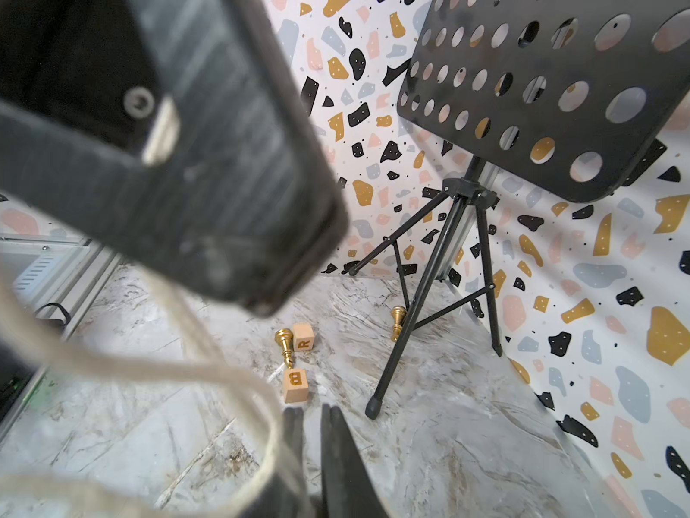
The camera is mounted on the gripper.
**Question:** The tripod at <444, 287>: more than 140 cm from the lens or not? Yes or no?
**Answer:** no

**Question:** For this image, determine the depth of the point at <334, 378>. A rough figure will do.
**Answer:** 44 cm

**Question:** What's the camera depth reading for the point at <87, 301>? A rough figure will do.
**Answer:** 43 cm

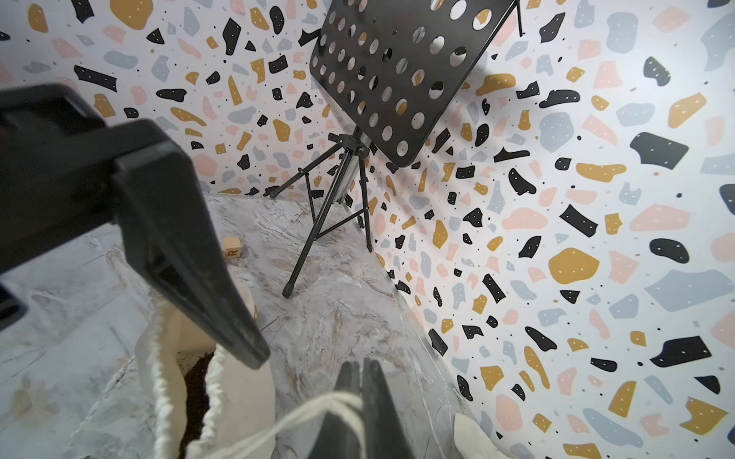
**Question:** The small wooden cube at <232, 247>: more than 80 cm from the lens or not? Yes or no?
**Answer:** no

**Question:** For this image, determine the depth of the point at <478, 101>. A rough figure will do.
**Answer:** 54 cm

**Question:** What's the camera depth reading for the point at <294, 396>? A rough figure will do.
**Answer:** 40 cm

